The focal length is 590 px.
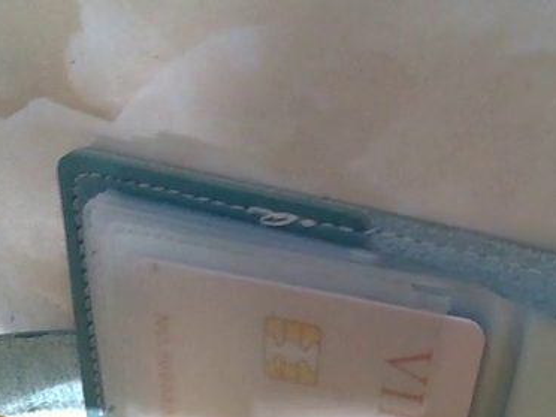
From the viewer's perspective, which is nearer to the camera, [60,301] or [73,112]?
[73,112]

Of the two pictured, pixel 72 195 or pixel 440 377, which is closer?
pixel 440 377

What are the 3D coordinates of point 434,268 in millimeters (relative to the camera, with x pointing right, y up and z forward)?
(22, -9, 82)

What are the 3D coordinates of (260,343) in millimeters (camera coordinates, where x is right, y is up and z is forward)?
(-3, -22, 93)

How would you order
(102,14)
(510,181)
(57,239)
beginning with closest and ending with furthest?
(510,181), (102,14), (57,239)

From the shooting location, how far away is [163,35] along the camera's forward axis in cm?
9.3

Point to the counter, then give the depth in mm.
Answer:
(446,30), 73 mm

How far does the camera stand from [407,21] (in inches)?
2.95

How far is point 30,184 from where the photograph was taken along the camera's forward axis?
120mm

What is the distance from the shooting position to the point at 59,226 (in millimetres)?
120

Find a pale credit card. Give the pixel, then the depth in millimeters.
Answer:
(341, 337), 87 millimeters

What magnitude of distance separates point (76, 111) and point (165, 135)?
0.74 inches

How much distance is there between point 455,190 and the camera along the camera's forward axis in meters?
0.079

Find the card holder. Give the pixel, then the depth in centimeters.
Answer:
(208, 201), 9.7 centimeters

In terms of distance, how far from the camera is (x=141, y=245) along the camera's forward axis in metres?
0.101

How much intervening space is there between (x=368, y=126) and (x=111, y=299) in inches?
2.29

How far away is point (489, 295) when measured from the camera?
7.9cm

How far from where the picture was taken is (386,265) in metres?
0.084

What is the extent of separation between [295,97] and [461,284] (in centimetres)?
3.6
